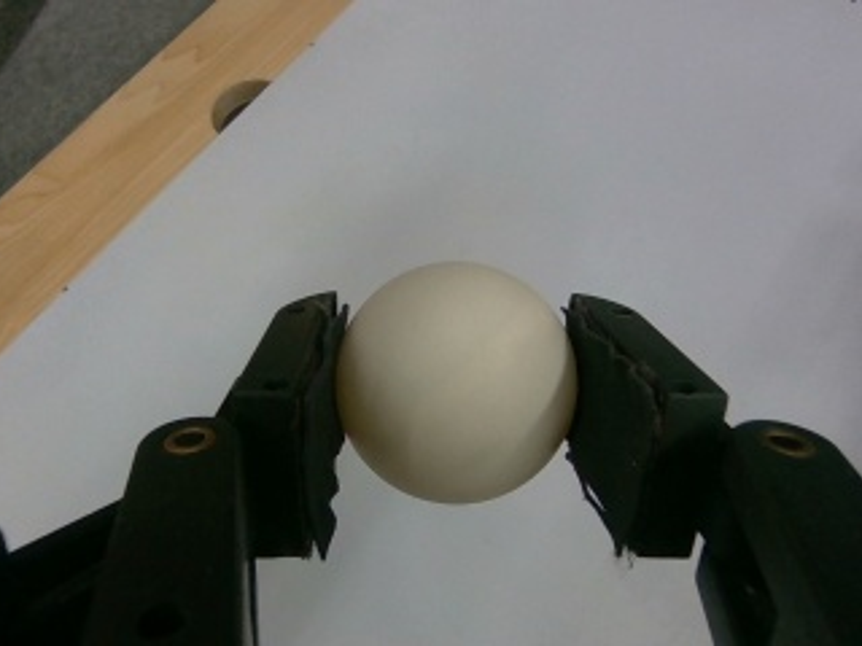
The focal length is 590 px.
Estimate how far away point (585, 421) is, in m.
0.09
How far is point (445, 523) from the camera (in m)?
0.25
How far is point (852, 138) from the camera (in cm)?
30.9
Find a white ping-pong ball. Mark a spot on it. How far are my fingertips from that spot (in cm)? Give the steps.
Where the fingertips would meet: at (448, 362), depth ≈ 11.4 cm
White ping-pong ball: at (456, 370), depth ≈ 8.3 cm
Forward = object depth - fingertip depth = 8.3 - 11.4 = -3.1 cm
Right of the fingertips ≈ -0.1 cm
Down from the fingertips ≈ -0.1 cm
Distance = sqrt(forward^2 + right^2 + down^2) = sqrt((-3.1)^2 + (-0.1)^2 + (-0.1)^2) = 3.1 cm
